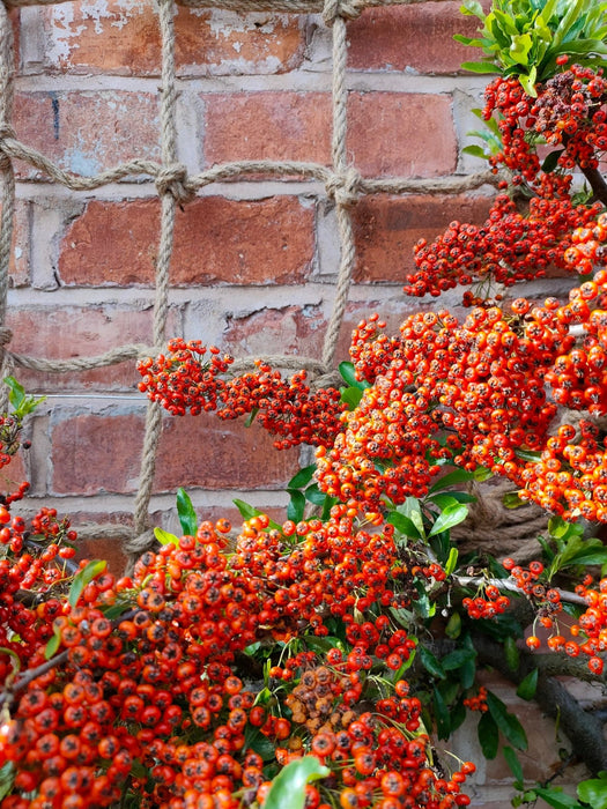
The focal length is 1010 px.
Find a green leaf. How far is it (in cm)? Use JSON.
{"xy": [506, 722], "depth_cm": 80.9}
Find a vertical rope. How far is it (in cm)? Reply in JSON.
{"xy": [340, 170], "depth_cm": 83.1}
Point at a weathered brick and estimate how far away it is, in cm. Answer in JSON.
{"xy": [195, 243], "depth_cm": 87.7}
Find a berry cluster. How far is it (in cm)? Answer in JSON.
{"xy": [242, 394], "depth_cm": 74.5}
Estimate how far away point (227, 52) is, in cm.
88.2
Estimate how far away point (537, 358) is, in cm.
60.4
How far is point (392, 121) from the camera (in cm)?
88.9
